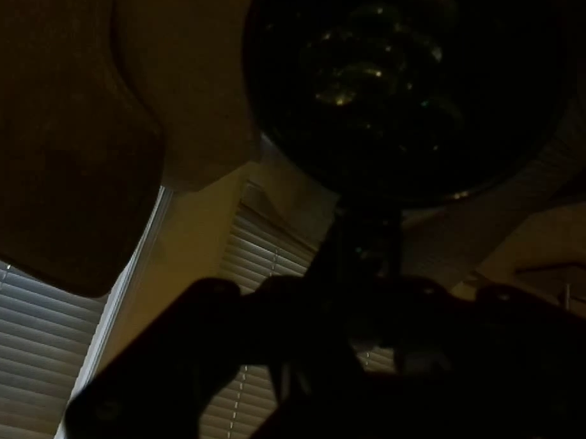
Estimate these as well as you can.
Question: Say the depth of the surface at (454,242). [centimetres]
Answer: The surface at (454,242) sits about 78.6cm away.

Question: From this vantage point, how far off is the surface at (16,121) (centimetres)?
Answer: 43.3cm, roughly.

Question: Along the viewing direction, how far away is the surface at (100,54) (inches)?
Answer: Its depth is about 17.9in.

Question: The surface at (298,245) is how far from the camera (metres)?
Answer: That's 1.193m.

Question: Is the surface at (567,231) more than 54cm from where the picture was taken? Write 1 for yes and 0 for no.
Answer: 1

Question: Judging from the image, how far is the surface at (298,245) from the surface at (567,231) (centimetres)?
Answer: Roughly 57.7cm.

